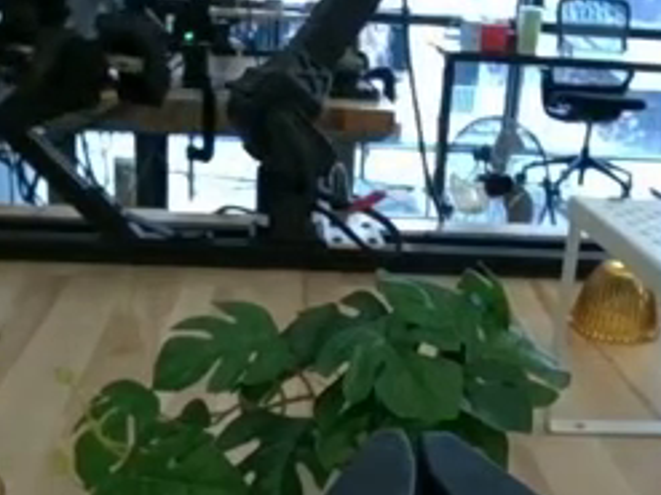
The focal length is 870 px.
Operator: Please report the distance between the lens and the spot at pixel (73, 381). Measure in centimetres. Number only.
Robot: 52.6
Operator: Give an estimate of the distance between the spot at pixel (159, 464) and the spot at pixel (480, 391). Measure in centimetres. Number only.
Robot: 11.1
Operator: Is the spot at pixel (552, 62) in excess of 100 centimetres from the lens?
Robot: yes
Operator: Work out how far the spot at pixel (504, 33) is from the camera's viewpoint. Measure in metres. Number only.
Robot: 3.385
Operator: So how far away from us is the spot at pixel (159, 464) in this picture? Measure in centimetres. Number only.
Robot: 29.1
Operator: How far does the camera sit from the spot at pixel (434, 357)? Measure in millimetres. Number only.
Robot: 289
